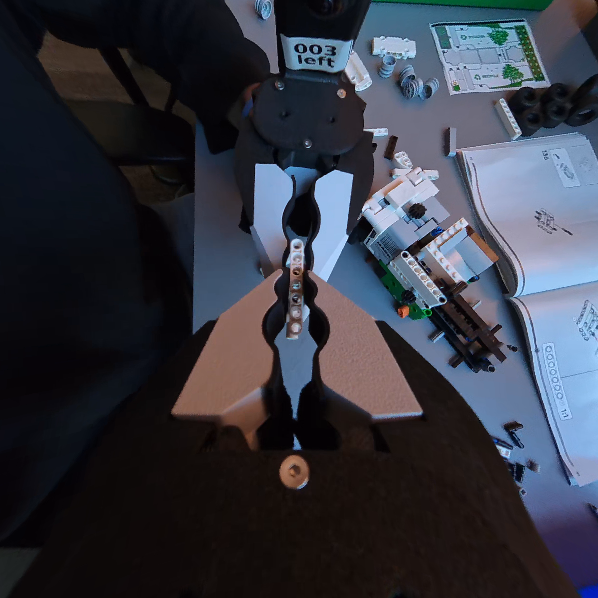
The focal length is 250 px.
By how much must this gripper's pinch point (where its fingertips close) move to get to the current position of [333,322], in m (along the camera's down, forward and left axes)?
(0.024, -0.058, -0.014)

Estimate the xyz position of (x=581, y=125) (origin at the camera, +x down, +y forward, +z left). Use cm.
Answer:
(-22.5, 32.5, -36.5)

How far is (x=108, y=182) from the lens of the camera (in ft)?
0.676

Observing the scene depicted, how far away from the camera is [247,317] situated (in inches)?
3.84

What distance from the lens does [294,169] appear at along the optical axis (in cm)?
17.9

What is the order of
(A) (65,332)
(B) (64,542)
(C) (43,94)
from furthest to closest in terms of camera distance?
(A) (65,332) → (C) (43,94) → (B) (64,542)

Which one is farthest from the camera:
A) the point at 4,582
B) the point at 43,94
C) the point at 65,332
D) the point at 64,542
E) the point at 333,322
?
the point at 4,582

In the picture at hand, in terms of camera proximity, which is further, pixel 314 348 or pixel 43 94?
pixel 314 348

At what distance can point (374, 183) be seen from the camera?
298 millimetres

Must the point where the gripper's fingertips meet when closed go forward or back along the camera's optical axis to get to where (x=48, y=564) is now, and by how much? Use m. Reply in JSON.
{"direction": "back", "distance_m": 0.110}

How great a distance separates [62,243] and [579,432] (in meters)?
0.492

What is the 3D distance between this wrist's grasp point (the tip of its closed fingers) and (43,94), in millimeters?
193

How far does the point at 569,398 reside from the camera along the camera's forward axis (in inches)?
10.26

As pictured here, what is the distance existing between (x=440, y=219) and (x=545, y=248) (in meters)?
0.150

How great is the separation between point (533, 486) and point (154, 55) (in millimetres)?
579

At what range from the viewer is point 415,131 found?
31.5 cm

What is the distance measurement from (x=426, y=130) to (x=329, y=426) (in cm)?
36.4

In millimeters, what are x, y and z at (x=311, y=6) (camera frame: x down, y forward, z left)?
(-130, 111, -5)

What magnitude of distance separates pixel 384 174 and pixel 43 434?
41.4 centimetres

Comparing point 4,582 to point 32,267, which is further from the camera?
point 4,582

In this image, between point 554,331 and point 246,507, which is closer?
point 246,507

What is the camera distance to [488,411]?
0.257m

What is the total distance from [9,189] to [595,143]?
59.7cm

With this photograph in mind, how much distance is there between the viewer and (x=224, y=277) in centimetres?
26.7

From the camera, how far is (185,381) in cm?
7.2

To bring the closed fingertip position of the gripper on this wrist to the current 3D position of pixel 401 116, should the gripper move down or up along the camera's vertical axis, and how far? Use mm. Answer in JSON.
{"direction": "up", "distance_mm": 216}

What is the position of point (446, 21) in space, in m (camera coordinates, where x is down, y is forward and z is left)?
(-0.388, 0.351, -0.207)
